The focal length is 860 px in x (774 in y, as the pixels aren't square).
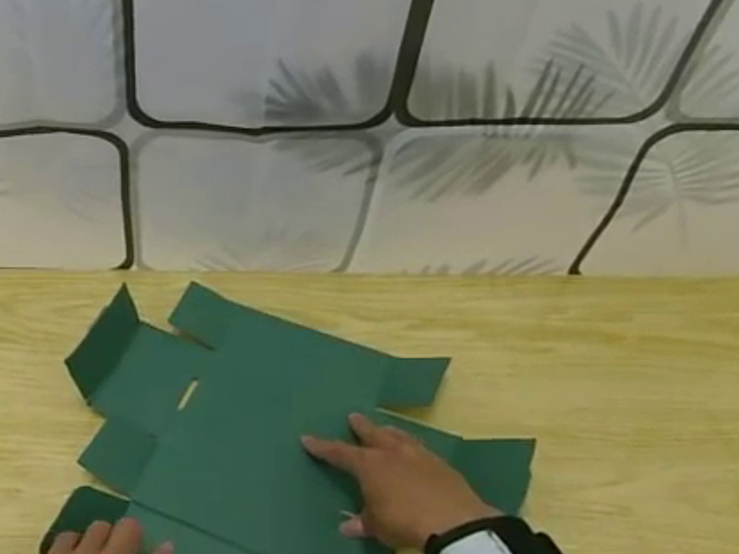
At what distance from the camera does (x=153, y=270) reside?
2.465ft

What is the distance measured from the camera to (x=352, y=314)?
77.0cm

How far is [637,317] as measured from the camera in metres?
0.827

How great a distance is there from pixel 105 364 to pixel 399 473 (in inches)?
10.11

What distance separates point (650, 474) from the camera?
720 mm

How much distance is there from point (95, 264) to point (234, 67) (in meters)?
0.254

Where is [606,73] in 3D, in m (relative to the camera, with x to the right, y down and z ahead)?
(0.158, -0.157, 0.660)

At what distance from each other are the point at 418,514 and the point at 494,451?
15.4cm

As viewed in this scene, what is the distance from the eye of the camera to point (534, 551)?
0.500 meters

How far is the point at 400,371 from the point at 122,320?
0.760 feet

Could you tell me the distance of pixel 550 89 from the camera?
0.670 m

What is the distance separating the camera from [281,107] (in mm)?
625

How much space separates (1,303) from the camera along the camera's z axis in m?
0.708

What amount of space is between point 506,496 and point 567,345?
0.197 meters

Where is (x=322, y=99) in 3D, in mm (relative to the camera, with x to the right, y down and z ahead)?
(-35, -142, 627)

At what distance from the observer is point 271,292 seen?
2.504 feet

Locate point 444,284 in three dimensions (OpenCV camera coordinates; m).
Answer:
(0.064, 0.008, 0.825)
